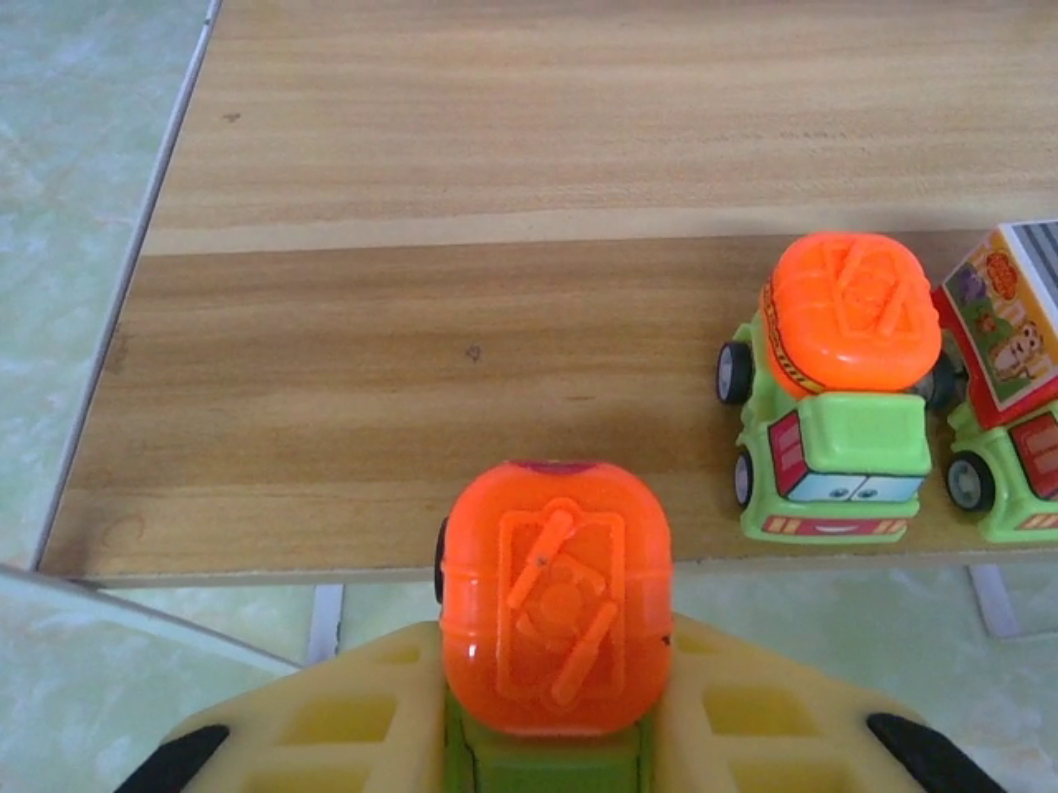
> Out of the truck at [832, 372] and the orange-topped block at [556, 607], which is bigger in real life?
the truck
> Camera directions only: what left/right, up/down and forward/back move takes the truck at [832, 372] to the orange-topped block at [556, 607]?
left: 46 mm, then down: 24 mm, then back: 40 mm
